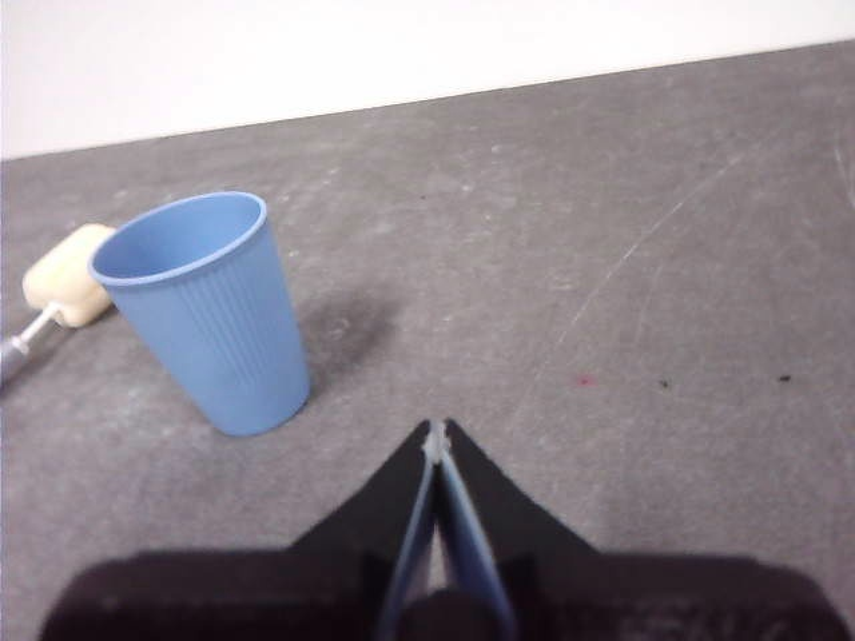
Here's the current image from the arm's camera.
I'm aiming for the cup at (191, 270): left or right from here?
left
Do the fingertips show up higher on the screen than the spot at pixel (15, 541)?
yes
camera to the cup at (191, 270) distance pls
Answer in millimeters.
about 244 millimetres
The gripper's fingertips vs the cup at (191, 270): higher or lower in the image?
lower
